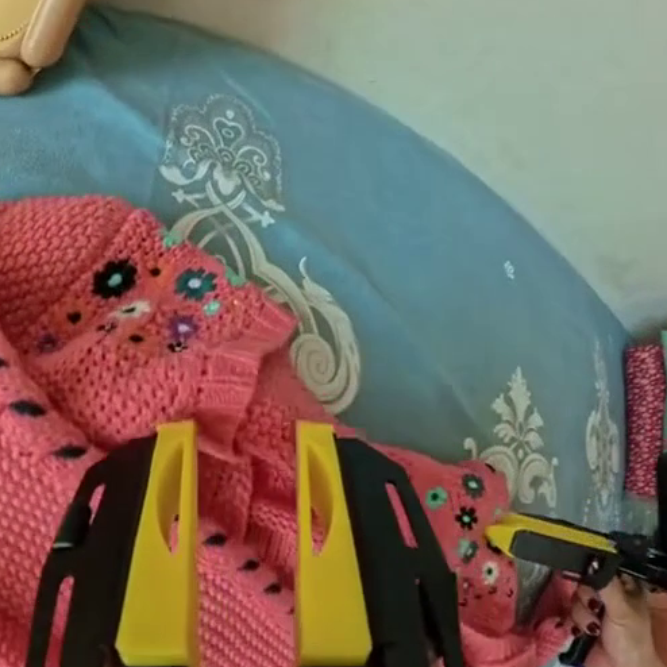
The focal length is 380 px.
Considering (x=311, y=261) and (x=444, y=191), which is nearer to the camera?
(x=311, y=261)

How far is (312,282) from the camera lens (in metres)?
0.311

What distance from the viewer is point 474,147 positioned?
0.541 metres

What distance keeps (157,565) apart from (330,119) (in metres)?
0.464

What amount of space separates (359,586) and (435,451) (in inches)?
10.94

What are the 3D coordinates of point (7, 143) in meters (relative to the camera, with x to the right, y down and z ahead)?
(-0.232, -0.171, 0.212)

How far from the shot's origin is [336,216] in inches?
14.18

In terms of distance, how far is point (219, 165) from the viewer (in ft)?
1.006

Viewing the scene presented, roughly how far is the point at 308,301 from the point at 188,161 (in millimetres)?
153

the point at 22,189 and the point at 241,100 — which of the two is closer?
the point at 22,189

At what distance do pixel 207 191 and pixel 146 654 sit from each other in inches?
12.09

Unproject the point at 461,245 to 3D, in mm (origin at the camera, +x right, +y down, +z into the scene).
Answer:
(159, -113, 474)

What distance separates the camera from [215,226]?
0.924 ft

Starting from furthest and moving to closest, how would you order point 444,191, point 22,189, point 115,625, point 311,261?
point 444,191 → point 311,261 → point 22,189 → point 115,625

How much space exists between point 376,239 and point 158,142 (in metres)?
0.214

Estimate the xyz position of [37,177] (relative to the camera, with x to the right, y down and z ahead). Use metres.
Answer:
(-0.203, -0.132, 0.218)

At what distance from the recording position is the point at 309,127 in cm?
39.1

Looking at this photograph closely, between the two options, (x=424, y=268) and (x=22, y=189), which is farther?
(x=424, y=268)

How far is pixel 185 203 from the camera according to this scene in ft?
0.903

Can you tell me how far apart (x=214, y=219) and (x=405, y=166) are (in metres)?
0.283

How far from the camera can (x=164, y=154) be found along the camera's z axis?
11.05 inches

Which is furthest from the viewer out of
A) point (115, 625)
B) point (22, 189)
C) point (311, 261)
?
point (311, 261)

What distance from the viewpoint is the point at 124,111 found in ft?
0.904
